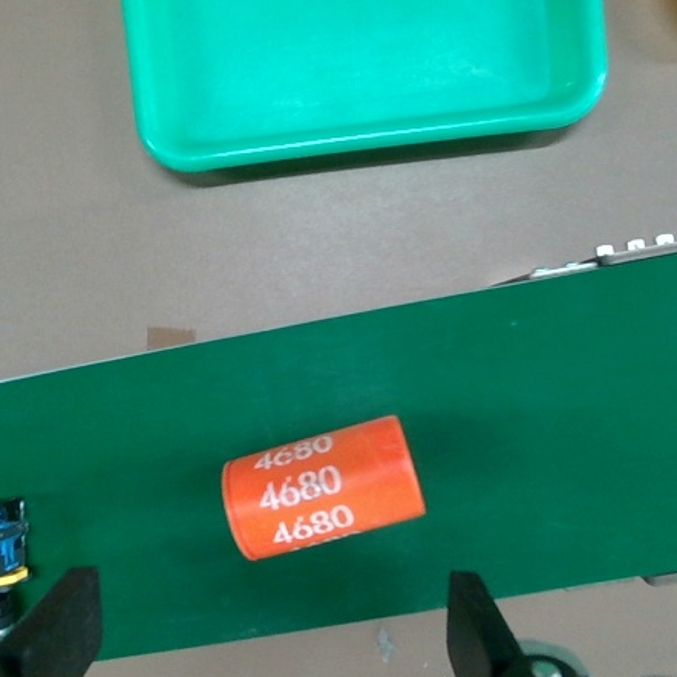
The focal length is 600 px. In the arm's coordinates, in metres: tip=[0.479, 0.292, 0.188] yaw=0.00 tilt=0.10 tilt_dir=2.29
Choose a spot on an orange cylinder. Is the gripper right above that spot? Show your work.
Orange cylinder: at (319, 487)
Spot straight below the gripper: (294, 536)
Offset right in the picture: about 0.009 m
Offset up in the picture: about 0.017 m
Picture right, in the arm's axes = (cos(yaw), sin(yaw)) = (cos(0.00), sin(0.00)) = (1.000, 0.000)
Picture up, in the arm's axes = (-sin(yaw), cos(yaw)) = (0.000, 1.000)
Move = offset right * picture right + offset up * picture up = 0.009 * (1.000, 0.000) + 0.017 * (0.000, 1.000) = (0.009, 0.017) m
Goal = tip + move = (0.479, 0.292) + (0.009, 0.017) = (0.488, 0.309) m
Distance to move = sqrt(0.009^2 + 0.017^2) = 0.019 m
Lined up (within 0.02 m)? 0.019 < 0.02, so yes
